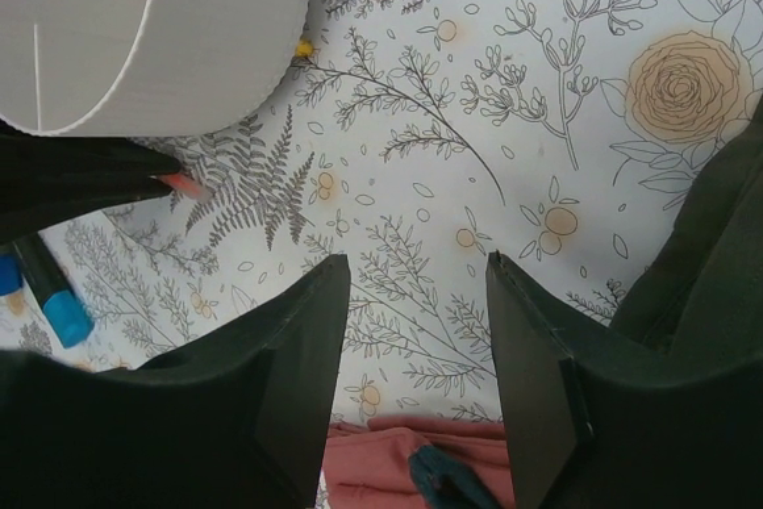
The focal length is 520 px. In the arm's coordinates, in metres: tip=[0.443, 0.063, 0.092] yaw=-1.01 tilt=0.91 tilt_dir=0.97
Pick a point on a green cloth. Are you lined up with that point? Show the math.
Green cloth: at (743, 282)
Spot straight below the gripper: (501, 234)
Error right in the picture ≈ 0.085 m
Error up in the picture ≈ -0.005 m
Picture right, in the arm's axes = (cos(yaw), sin(yaw)) = (cos(-1.01), sin(-1.01)) = (0.532, -0.847)
Picture up, in the arm's axes = (-sin(yaw), cos(yaw)) = (0.847, 0.532)
Move = error right × picture right + error up × picture up = 0.085 × (0.532, -0.847) + (-0.005) × (0.847, 0.532) = (0.041, -0.075) m
New position = tip + move = (0.443, 0.063) + (0.041, -0.075) = (0.484, -0.012) m
Distance to move = √(0.041² + (-0.075)²) = 0.085 m
Lined up (within 0.02 m)? 0.085 ≥ 0.02, so no
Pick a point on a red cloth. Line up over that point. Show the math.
Red cloth: at (366, 459)
Spot straight below the gripper: (501, 234)
Error right in the picture ≈ -0.057 m
Error up in the picture ≈ -0.106 m
Picture right, in the arm's axes = (cos(yaw), sin(yaw)) = (cos(-1.01), sin(-1.01)) = (0.532, -0.847)
Picture up, in the arm's axes = (-sin(yaw), cos(yaw)) = (0.847, 0.532)
Move = error right × picture right + error up × picture up = -0.057 × (0.532, -0.847) + (-0.106) × (0.847, 0.532) = (-0.120, -0.008) m
New position = tip + move = (0.443, 0.063) + (-0.120, -0.008) = (0.323, 0.055) m
Distance to move = √((-0.120)² + (-0.008)²) = 0.120 m
Lined up before the move (within 0.02 m)? 0.120 ≥ 0.02, so no
